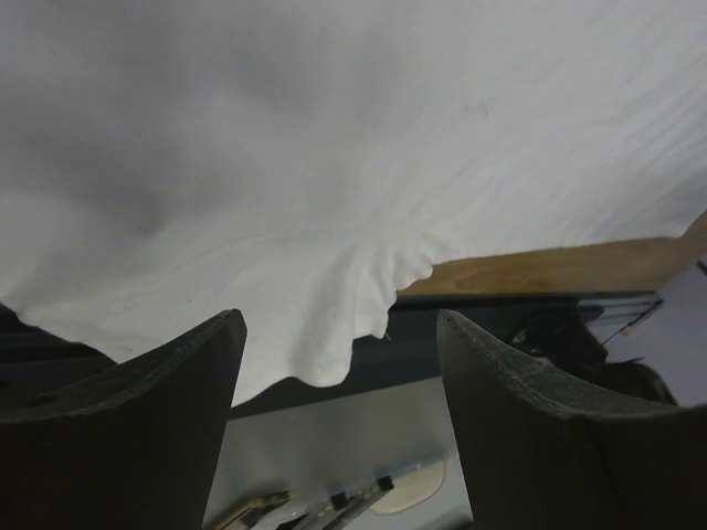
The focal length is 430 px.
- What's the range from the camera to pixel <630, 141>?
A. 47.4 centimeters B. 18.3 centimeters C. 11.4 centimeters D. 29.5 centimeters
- D
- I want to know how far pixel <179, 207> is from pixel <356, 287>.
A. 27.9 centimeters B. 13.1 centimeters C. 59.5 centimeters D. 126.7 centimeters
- B
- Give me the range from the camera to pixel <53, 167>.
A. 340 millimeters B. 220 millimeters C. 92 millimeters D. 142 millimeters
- D
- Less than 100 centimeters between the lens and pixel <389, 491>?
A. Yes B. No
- A
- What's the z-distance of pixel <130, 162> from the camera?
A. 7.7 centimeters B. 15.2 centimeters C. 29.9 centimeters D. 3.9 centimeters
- B
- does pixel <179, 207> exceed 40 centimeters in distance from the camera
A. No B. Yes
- A
